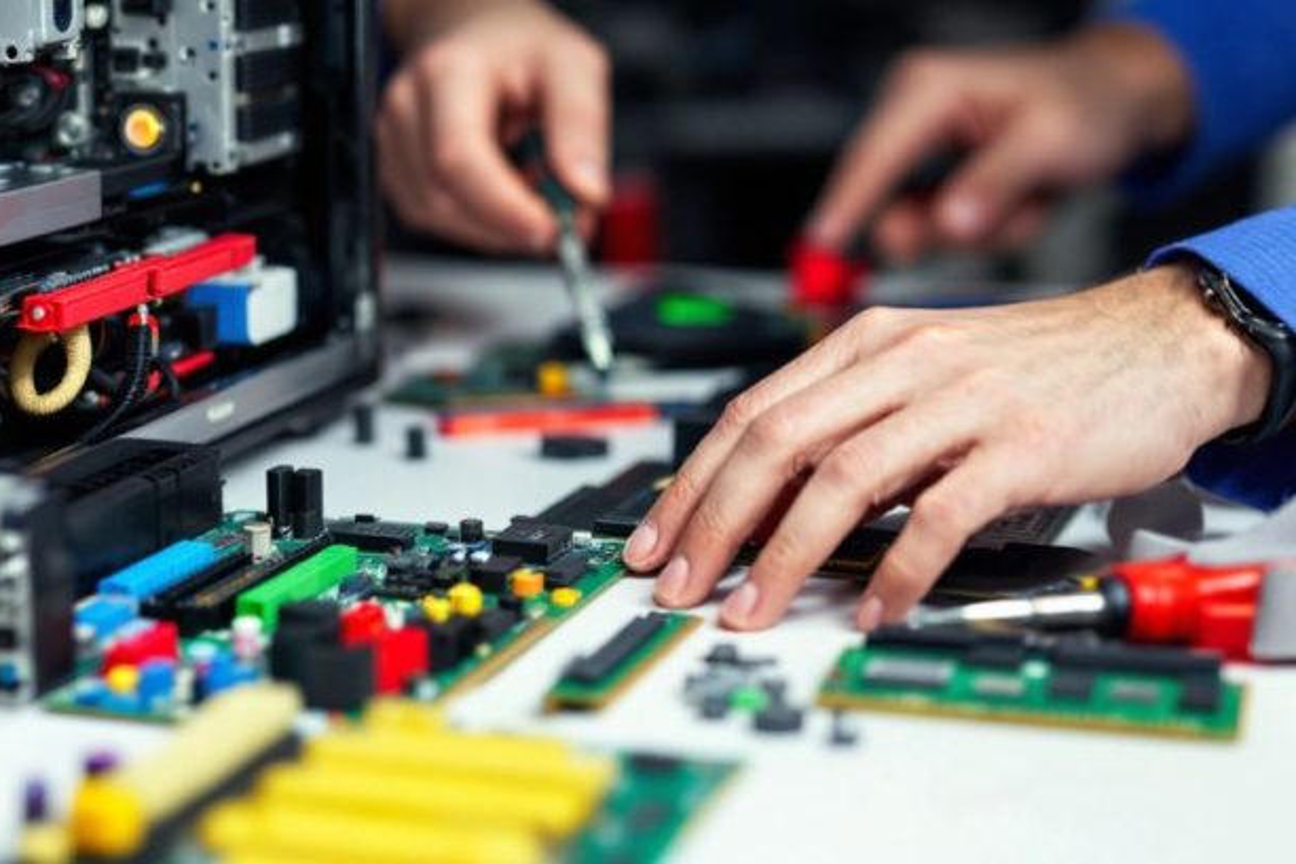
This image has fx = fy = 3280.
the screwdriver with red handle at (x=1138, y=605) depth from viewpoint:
91.6 centimetres
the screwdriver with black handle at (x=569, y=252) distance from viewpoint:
140.7 centimetres
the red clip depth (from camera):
105.1 centimetres
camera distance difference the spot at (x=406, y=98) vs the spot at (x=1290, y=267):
41.6 centimetres
